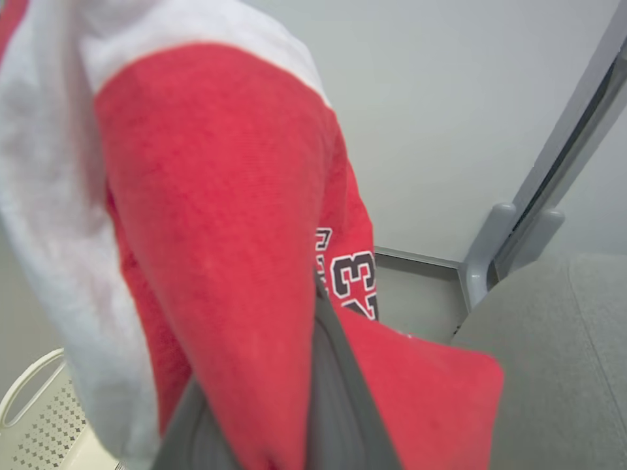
The range from the camera to pixel <622, 441> is 9 inches.
Pixel <594, 89> lies at roughly 18 inches from the camera.
Seen from the camera, pixel <509, 19> lies at a depth of 17 inches.
Seen from the camera, pixel <530, 17> lies at a depth of 16 inches.
Ranking pixel <433, 109> and pixel <128, 363> by depth, the farther comes out as pixel <433, 109>.
The distance between the lens and pixel <371, 59> is 19 inches.
Pixel <622, 441> and pixel <371, 59> are 19 inches apart.
